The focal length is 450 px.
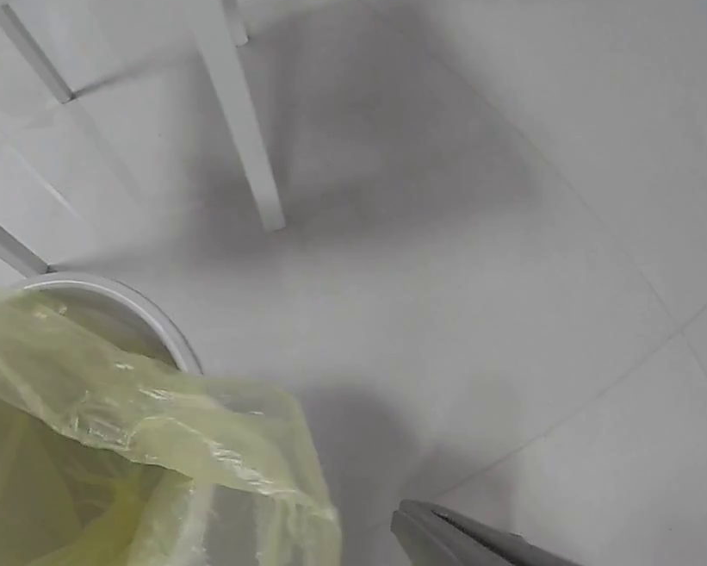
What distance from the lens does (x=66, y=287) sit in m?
0.23

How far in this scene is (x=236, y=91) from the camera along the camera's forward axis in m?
0.33

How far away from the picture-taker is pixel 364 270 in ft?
1.63

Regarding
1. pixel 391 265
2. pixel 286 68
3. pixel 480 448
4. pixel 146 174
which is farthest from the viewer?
pixel 286 68

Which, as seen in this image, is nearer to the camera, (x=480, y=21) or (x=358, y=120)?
(x=358, y=120)

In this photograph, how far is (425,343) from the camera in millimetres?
464

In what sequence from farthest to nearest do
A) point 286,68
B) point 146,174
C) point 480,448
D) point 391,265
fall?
point 286,68 → point 146,174 → point 391,265 → point 480,448

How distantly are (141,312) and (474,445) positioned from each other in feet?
1.10

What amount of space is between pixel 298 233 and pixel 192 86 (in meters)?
0.33

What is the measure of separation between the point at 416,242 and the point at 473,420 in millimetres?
193

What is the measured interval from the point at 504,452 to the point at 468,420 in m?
0.04

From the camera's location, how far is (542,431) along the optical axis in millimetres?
428

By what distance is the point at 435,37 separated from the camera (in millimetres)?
652

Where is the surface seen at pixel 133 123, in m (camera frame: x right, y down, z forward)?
(-0.324, -0.254, 0.610)

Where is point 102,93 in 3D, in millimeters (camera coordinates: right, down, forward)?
(-409, -338, 648)

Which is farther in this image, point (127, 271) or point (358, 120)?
point (358, 120)

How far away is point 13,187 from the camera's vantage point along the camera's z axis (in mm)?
571

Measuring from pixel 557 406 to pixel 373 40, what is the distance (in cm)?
54.7

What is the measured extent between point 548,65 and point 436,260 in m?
0.37

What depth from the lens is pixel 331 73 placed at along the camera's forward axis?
626 mm

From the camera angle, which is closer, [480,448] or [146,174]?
[480,448]

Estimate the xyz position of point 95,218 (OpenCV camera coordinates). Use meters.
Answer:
(-0.348, -0.093, 0.538)

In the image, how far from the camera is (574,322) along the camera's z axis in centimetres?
46.8
